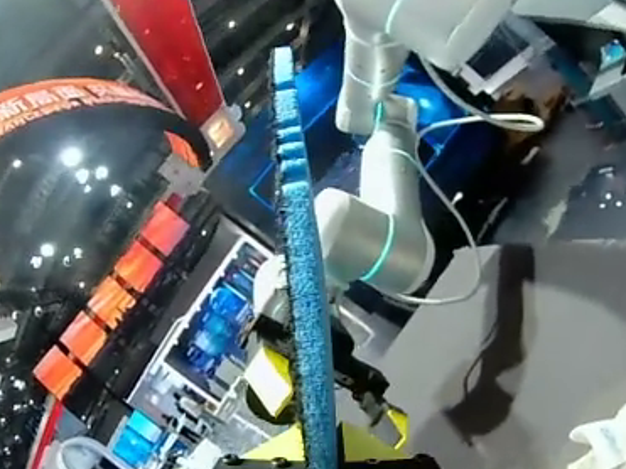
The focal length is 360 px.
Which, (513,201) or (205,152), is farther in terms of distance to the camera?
(205,152)

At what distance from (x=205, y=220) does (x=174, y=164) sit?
1394mm

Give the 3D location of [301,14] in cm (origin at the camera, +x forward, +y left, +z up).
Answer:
(652.2, 34.1, 469.3)

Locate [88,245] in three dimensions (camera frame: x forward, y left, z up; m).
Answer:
(6.296, 4.596, -0.039)

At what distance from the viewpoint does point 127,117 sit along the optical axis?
4.92m

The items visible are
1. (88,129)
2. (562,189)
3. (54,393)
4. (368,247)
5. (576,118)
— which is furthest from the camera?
(54,393)

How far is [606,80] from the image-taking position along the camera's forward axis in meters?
0.82

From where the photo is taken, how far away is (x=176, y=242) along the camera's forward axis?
22.738 feet

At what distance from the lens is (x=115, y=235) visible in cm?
669.5

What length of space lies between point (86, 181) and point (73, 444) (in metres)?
4.69

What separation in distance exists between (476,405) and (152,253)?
23.815ft

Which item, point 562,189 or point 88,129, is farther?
point 88,129

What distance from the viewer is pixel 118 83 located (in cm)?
444.4

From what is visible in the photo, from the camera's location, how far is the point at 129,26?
10.995 ft

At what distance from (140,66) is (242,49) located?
224.3 centimetres

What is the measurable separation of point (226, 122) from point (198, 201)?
1.73m

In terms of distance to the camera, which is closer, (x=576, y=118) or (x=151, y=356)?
(x=576, y=118)

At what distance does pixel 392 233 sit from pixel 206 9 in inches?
240.15

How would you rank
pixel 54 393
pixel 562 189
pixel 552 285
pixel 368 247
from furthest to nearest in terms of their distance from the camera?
pixel 54 393 → pixel 562 189 → pixel 552 285 → pixel 368 247

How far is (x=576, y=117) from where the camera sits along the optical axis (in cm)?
256.4

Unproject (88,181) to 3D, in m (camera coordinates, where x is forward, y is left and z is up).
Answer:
(5.243, 3.843, 1.059)

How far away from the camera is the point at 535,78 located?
3.92 meters

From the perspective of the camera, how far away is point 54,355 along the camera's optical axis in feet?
19.43
